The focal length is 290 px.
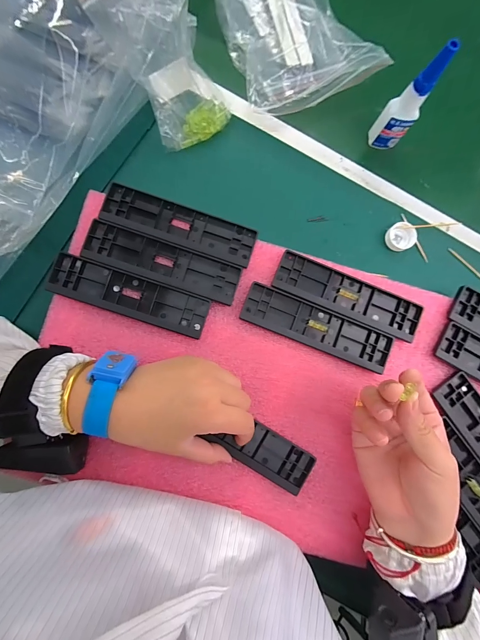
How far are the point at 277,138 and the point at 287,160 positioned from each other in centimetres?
2.9

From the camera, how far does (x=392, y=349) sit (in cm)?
31.5

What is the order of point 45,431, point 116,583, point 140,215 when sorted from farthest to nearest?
1. point 140,215
2. point 45,431
3. point 116,583

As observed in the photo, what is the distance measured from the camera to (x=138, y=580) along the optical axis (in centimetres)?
19.9

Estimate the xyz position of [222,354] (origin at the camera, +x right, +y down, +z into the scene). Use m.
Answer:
(-0.019, 0.037, 0.301)

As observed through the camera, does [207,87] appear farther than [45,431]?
Yes

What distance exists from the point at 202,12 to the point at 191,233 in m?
0.315

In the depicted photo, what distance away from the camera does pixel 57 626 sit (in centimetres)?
16.1

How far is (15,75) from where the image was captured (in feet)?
0.931

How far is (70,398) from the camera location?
0.217 meters

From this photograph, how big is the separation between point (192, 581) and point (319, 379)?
204 millimetres

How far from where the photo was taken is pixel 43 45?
11.38 inches

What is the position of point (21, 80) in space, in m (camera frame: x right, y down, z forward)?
(-0.210, -0.228, 0.288)

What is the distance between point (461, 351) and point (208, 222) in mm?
302

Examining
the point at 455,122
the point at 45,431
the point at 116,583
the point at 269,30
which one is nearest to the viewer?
the point at 116,583

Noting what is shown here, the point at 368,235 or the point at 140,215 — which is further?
the point at 368,235

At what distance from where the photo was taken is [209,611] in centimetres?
19.1

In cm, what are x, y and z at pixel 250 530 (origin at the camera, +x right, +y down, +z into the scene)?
(0.9, 18.5, 24.7)

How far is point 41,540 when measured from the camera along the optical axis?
196 millimetres

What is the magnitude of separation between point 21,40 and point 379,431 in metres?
0.472

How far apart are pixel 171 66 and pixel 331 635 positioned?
534mm

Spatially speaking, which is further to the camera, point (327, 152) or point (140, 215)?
point (327, 152)

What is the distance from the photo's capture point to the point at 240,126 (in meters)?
0.355
